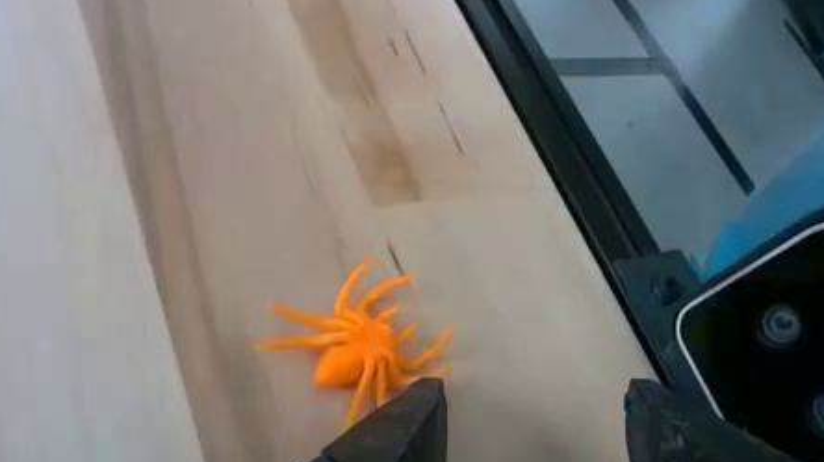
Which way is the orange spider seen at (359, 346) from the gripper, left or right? left
